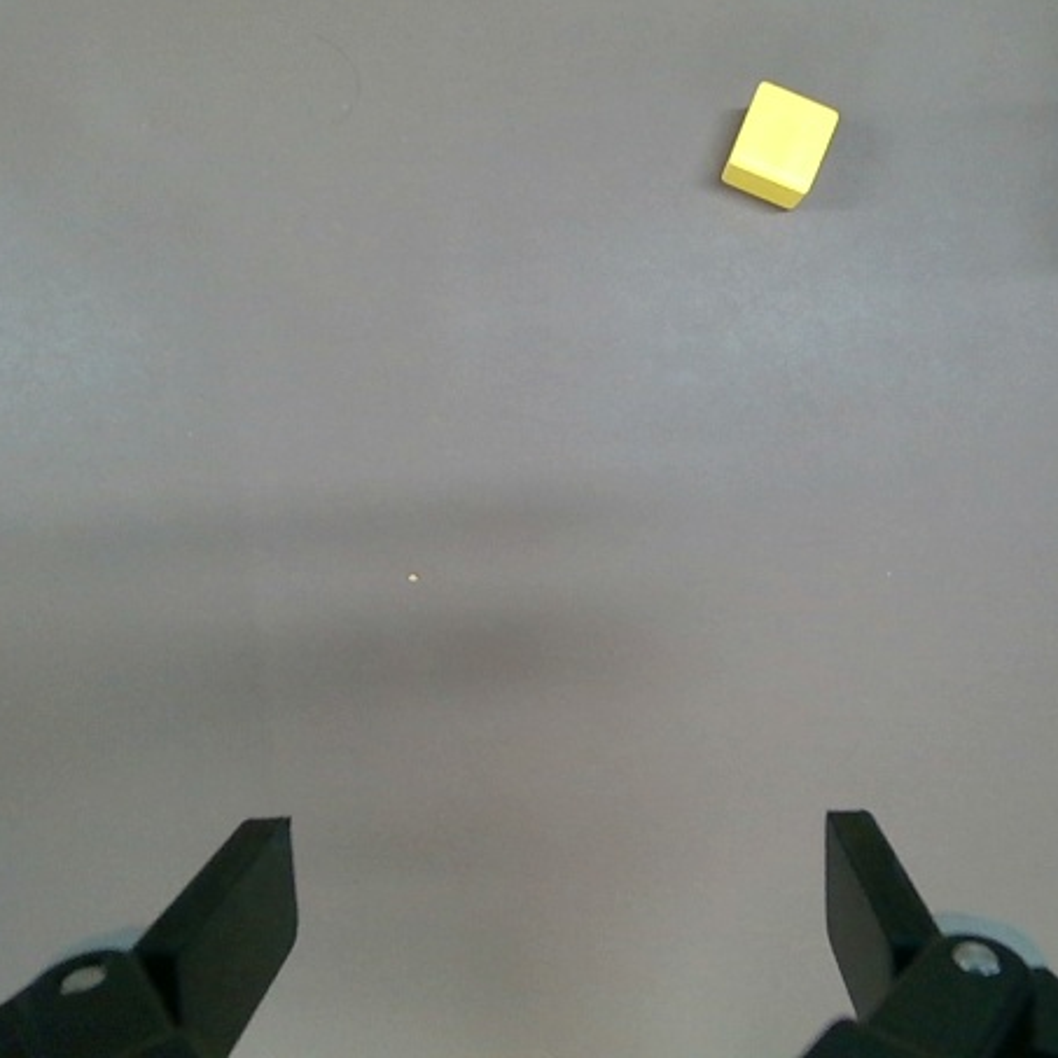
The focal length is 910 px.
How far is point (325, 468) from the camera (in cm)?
59.1
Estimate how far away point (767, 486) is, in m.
0.586
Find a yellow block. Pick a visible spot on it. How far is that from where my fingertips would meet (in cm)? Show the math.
Where the fingertips would meet: pixel (560, 830), depth ≈ 16.4 cm
Yellow block: pixel (788, 129), depth ≈ 51.8 cm
Forward = object depth − fingertip depth = 51.8 − 16.4 = 35.4 cm
Right of the fingertips ≈ 10.7 cm
Down from the fingertips ≈ -27.4 cm
Distance = √(forward² + right² + down²) = √(35.4² + 10.7² + (-27.4)²) = 46.0 cm
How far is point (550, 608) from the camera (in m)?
0.599
